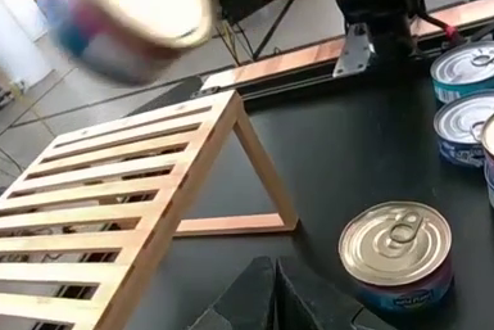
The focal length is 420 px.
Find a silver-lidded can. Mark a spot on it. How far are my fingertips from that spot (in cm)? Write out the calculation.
Where the fingertips would meet: pixel (274, 273), depth ≈ 11.0 cm
Silver-lidded can: pixel (395, 239), depth ≈ 33.2 cm
Ahead = object depth − fingertip depth = 33.2 − 11.0 = 22.2 cm
Right of the fingertips ≈ 11.8 cm
Down from the fingertips ≈ 1.2 cm
Total distance = √(ahead² + right² + down²) = √(22.2² + 11.8² + 1.2²) = 25.2 cm
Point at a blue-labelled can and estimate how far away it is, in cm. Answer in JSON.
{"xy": [472, 68], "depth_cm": 46.5}
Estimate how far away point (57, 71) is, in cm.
561.3
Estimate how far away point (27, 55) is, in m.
5.397
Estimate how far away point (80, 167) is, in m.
0.399
